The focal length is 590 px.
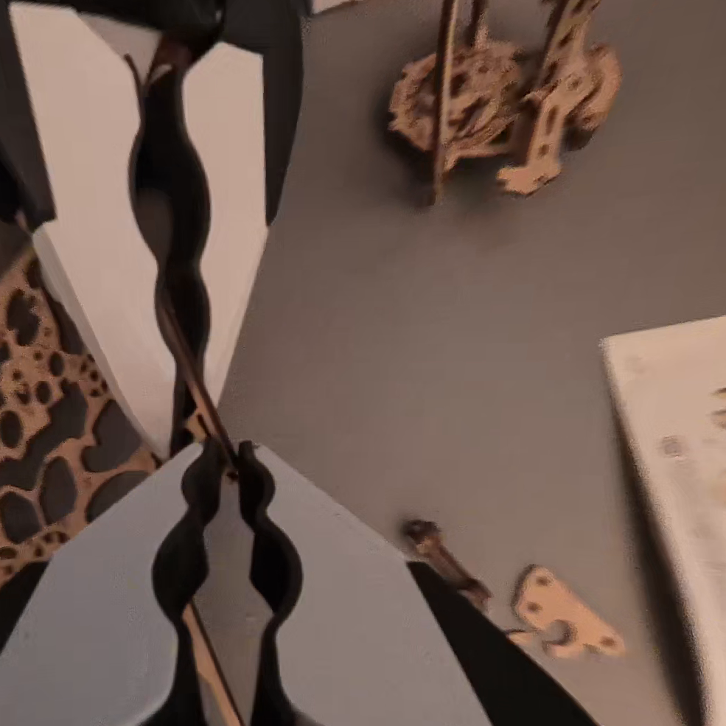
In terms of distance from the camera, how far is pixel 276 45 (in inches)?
6.79

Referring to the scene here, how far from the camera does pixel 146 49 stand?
167 mm

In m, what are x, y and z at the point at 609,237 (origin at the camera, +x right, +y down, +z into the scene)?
(0.086, -0.041, 0.267)

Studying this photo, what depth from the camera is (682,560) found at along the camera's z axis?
8.47 inches

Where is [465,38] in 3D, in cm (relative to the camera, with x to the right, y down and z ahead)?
(3.1, -11.5, 26.9)

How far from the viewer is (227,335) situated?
0.523ft

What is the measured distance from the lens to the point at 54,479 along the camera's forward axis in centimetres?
19.1

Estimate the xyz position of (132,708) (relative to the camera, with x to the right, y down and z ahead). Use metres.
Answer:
(-0.027, 0.041, 0.059)

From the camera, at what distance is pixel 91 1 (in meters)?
0.150

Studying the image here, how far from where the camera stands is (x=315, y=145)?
0.898 ft

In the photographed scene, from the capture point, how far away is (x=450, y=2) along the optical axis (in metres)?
0.215

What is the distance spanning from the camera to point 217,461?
124mm
